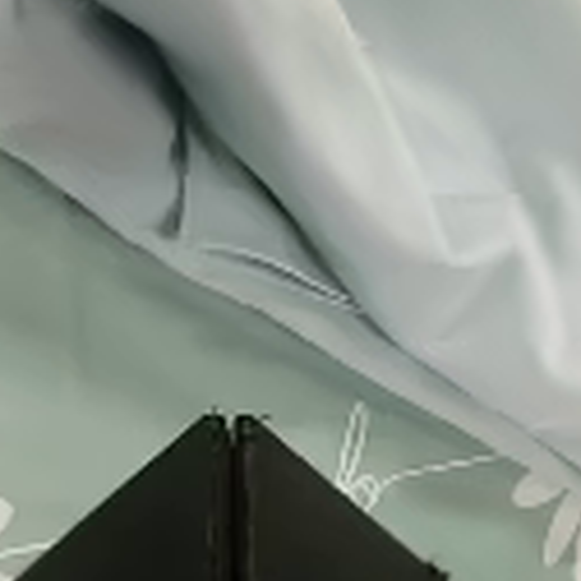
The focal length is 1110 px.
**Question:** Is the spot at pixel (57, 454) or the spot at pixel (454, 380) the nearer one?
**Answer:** the spot at pixel (57, 454)

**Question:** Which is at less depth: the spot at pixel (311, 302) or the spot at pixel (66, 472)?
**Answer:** the spot at pixel (66, 472)

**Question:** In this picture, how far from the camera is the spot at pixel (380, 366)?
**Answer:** 37.0 centimetres

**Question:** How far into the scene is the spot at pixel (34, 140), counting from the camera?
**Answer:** 30.2 centimetres

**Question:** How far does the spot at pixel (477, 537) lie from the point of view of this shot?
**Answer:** 39.9 centimetres

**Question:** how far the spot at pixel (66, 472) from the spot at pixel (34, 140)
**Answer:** 9.2 centimetres

